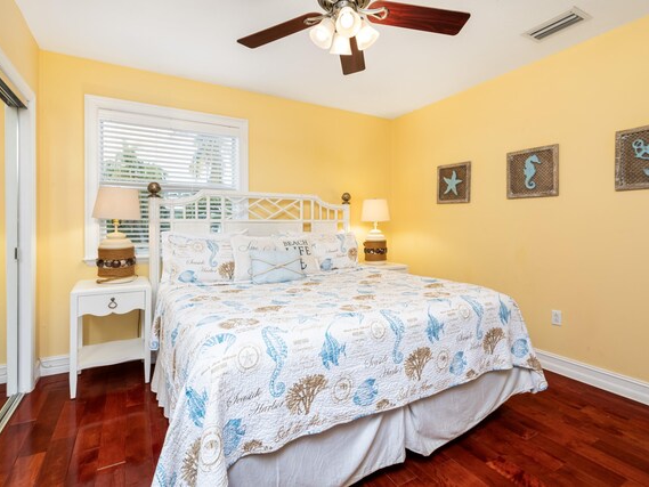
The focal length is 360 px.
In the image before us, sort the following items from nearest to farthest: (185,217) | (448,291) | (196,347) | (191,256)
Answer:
(196,347) < (448,291) < (191,256) < (185,217)

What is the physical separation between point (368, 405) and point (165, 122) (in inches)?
112

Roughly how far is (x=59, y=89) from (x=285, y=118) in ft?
6.30

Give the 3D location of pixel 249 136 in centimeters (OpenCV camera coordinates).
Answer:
(-75, -106, 351)

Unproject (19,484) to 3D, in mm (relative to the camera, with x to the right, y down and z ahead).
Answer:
(-1359, 1073, 1572)

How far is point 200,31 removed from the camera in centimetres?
247

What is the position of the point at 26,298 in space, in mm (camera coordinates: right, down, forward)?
(-2027, 372, 2399)

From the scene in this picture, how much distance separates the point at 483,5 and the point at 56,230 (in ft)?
11.1

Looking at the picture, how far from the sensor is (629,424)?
2109 mm

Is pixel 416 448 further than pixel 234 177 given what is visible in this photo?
No

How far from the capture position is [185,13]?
2.27m

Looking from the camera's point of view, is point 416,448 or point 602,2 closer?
point 416,448

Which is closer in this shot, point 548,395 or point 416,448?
point 416,448

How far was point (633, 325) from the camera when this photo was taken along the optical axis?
245 cm

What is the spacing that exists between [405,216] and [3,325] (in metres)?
3.78

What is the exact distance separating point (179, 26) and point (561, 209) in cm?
314

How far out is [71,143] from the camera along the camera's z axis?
9.08ft

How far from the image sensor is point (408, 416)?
171cm

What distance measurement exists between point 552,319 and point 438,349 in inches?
68.3

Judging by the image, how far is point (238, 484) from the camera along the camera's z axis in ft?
4.23

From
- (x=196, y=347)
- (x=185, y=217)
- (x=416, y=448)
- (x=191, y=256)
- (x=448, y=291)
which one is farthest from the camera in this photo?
(x=185, y=217)

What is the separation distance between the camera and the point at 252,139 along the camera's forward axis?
353 cm

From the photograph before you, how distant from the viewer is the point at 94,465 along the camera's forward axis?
5.60 feet
